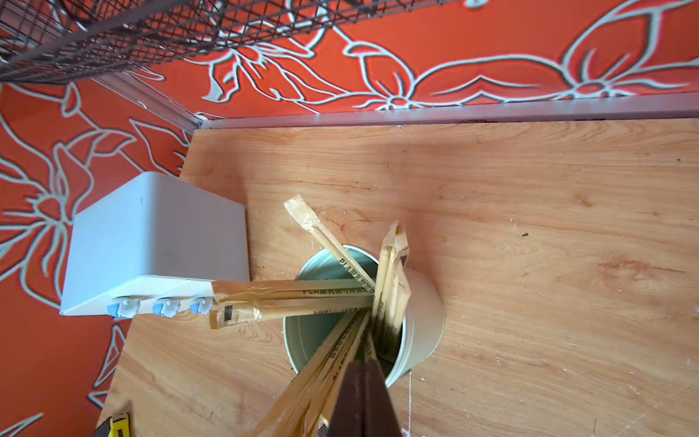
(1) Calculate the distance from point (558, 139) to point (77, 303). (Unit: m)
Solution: Estimated: 0.610 m.
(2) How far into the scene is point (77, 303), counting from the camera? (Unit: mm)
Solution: Depth: 376 mm.
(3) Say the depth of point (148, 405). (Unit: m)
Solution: It's 0.515 m away.
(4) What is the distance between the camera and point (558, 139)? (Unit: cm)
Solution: Looks like 31.6 cm.
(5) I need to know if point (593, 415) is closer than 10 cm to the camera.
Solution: no
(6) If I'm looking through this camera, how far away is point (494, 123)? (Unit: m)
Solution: Somewhere near 0.354 m.
